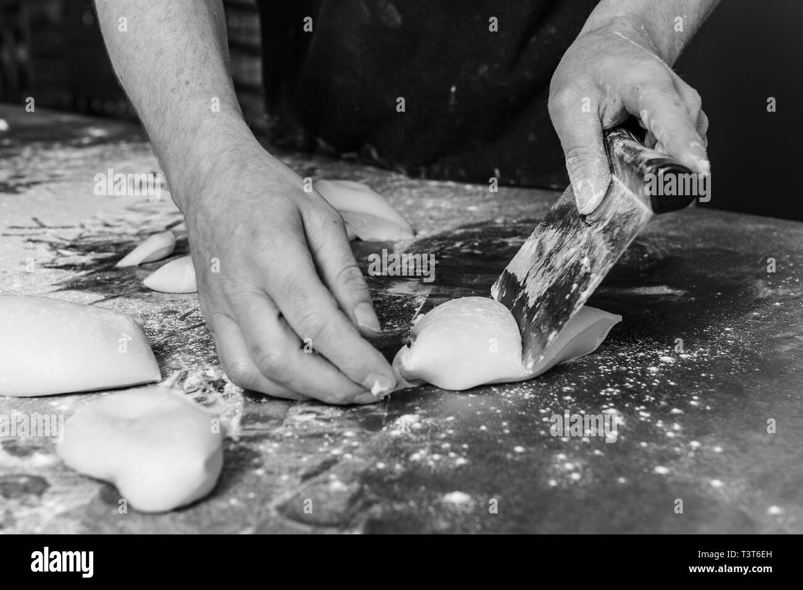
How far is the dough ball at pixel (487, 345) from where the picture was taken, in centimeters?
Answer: around 65.7 cm
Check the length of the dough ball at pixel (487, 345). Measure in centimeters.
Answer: around 12.9 cm
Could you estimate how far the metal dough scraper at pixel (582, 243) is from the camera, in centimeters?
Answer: around 67.2 cm
